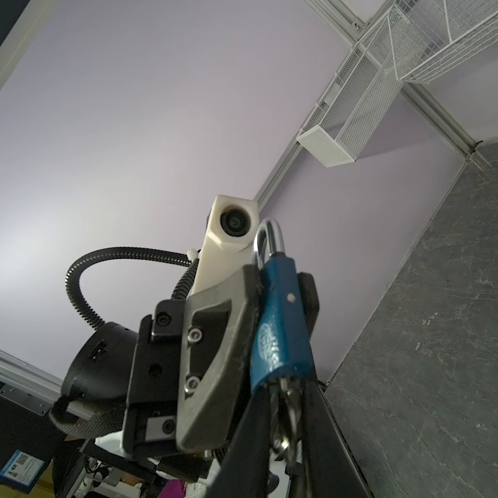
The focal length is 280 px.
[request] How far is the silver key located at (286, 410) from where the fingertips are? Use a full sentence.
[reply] Right now, the silver key located at (286, 410) is 1.1 cm from the gripper tips.
